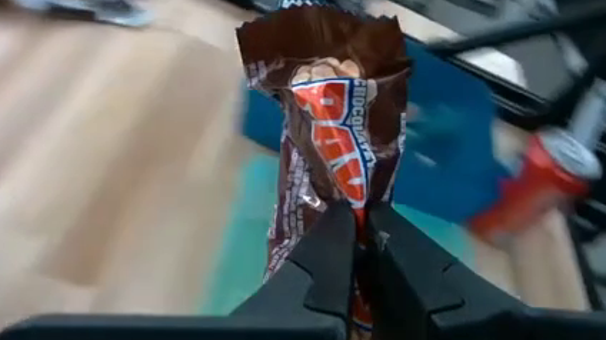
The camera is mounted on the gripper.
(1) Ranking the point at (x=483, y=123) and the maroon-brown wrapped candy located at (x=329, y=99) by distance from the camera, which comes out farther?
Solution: the point at (x=483, y=123)
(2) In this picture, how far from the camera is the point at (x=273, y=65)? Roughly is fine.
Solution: ~13 cm
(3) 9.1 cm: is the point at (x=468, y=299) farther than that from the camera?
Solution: nope
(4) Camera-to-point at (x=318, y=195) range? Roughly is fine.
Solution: ~12 cm
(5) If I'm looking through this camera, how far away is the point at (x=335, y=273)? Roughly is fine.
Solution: ~7 cm
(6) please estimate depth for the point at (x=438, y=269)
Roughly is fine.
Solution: ~7 cm
